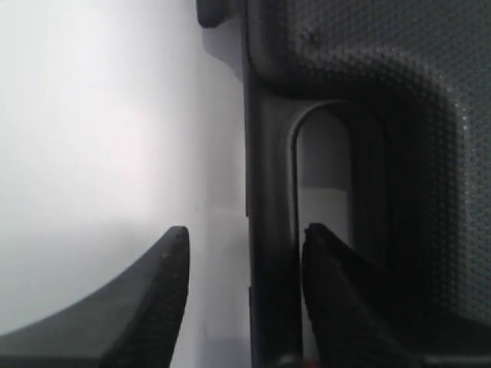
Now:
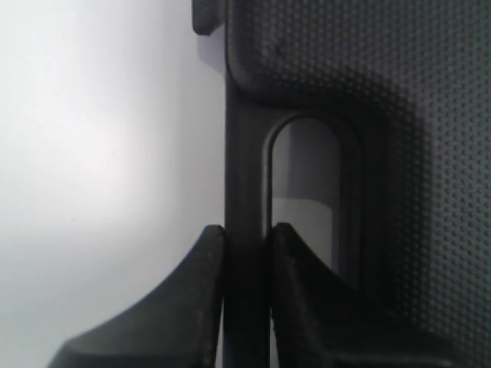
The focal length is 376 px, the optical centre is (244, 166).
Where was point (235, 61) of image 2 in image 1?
moved
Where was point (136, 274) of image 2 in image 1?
out of view
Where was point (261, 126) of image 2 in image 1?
moved
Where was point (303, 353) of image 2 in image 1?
on the gripper
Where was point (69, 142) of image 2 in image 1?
out of view
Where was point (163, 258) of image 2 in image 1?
out of view
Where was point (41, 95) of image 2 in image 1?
out of view
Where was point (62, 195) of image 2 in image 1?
out of view
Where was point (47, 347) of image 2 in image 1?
out of view
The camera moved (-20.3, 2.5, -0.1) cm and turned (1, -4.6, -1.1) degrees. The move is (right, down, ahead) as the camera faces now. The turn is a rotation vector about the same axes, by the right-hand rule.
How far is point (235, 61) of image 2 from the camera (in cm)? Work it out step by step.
Match in image 1: it moved, so can't triangulate
Depth by eye ~ 9.8 cm
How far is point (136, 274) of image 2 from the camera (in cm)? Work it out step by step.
Match in image 1: out of view, so can't triangulate
Depth by eye ~ 14.8 cm
